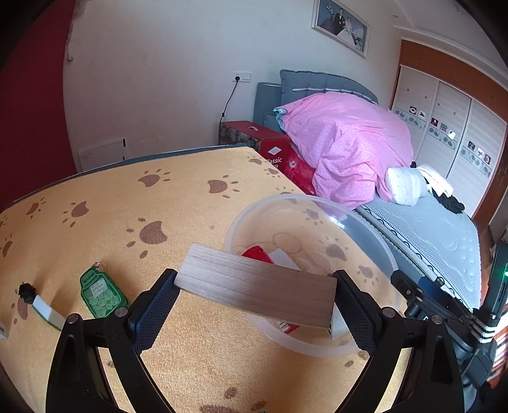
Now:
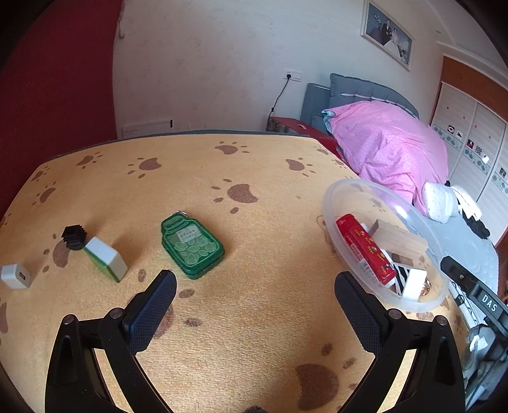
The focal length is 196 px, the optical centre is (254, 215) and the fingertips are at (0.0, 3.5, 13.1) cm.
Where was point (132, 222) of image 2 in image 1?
[65, 274]
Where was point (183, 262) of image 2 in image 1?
[95, 315]
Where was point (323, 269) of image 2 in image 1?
[228, 311]
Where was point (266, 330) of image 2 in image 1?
[168, 374]
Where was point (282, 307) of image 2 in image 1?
[183, 353]
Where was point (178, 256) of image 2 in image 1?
[92, 310]
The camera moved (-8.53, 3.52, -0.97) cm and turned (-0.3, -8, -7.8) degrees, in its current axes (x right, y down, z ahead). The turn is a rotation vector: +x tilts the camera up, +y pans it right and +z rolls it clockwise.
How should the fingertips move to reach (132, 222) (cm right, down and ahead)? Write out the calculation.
Match in image 1: (65, 274)
Lens distortion: too large to triangulate
Depth by eye: about 19.4 cm
Right of the camera: about -14.1 cm
Down from the camera: about 0.8 cm
Offset = (right, down, depth) - fingertips = (-14.1, 0.8, 19.4) - (0.0, 3.5, 13.1) = (-14.1, -2.7, 6.3) cm
Is that point where the fingertips would close? no
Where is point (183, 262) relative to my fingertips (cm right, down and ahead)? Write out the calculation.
Match in image 1: (95, 315)
Lens distortion: too large to triangulate
Depth by eye: about 15.2 cm
Right of the camera: about -5.9 cm
Down from the camera: about 3.9 cm
Offset = (right, down, depth) - fingertips = (-5.9, 3.9, 15.2) - (0.0, 3.5, 13.1) = (-5.9, 0.4, 2.1) cm
Is that point where the fingertips would close? no
